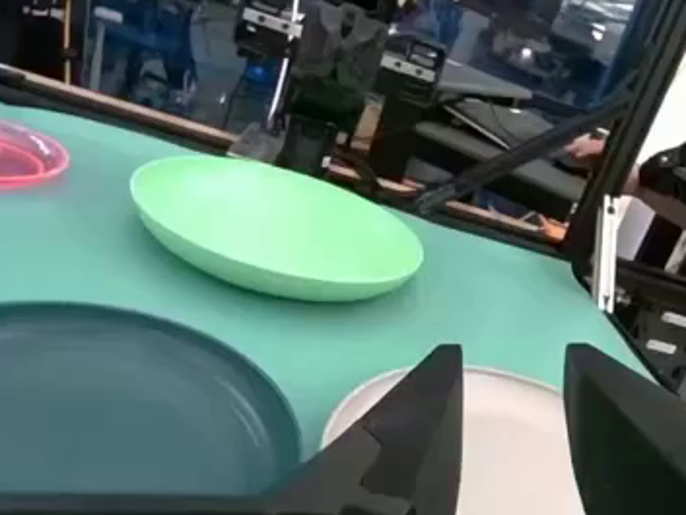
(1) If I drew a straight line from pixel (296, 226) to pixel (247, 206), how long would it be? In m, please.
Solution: 0.05 meters
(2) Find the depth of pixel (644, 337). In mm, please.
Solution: 776 millimeters
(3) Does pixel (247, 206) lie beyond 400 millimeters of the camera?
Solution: yes
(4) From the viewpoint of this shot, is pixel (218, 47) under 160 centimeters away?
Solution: no
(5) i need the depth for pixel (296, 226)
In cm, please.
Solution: 62 centimeters
